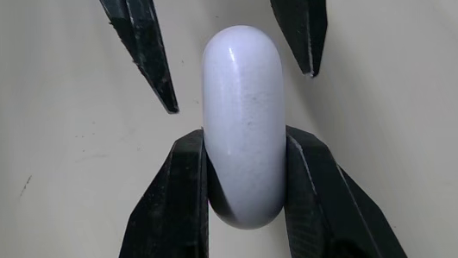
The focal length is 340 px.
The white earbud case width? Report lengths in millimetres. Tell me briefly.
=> I'd say 19 millimetres.
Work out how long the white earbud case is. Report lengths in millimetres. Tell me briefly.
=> It's 49 millimetres long.
